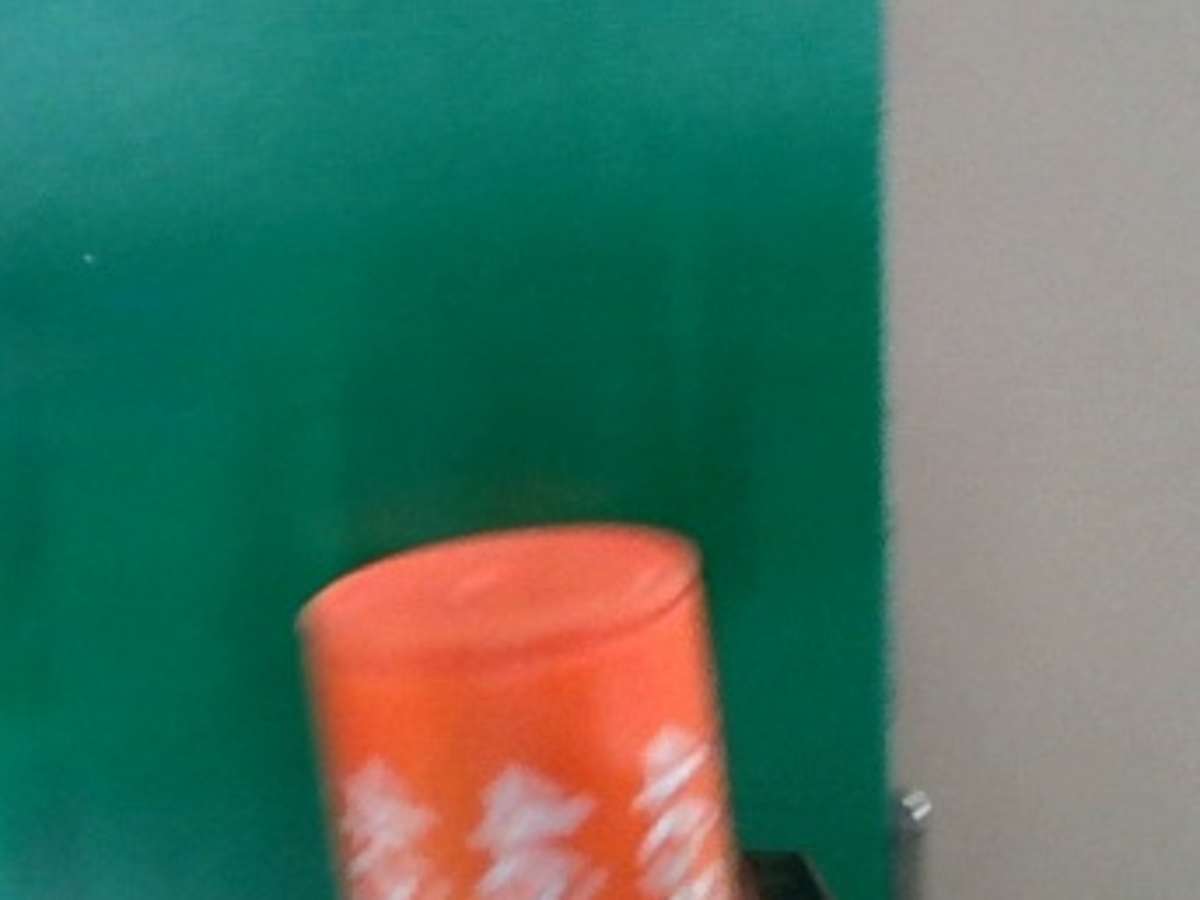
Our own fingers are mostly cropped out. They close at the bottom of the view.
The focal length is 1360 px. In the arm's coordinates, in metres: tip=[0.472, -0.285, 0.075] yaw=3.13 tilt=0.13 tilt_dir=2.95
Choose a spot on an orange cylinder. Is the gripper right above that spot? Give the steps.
Orange cylinder: at (530, 852)
Where the gripper would land: (349, 889)
Gap right in the picture ~ 0.019 m
Gap up in the picture ~ 0.011 m
Picture right, in the arm's axes = (cos(yaw), sin(yaw)) = (cos(3.13), sin(3.13)) = (-1.000, 0.012)
Picture up, in the arm's axes = (-sin(yaw), cos(yaw)) = (-0.012, -1.000)
Move = gap right * picture right + gap up * picture up = 0.019 * (-1.000, 0.012) + 0.011 * (-0.012, -1.000) = (-0.019, -0.011) m
Goal = tip + move = (0.472, -0.285) + (-0.019, -0.011) = (0.453, -0.296) m
Distance to move = sqrt((-0.019)**2 + (-0.011)**2) = 0.022 m
Lined up (within 0.02 m)? 0.022 >= 0.02, so no
